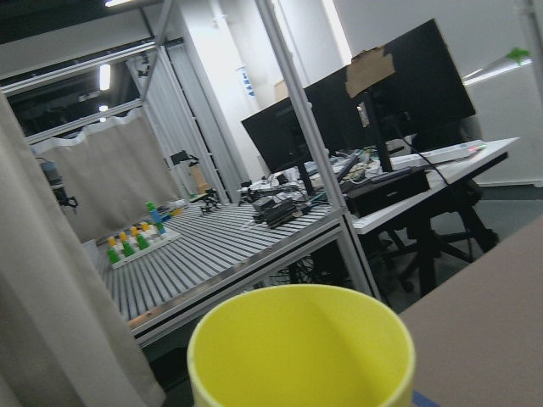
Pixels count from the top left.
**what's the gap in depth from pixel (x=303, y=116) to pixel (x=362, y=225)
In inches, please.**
9.5 inches.

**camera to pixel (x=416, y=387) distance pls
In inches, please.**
13.2 inches.

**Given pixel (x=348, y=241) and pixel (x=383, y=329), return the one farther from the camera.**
Pixel (x=348, y=241).

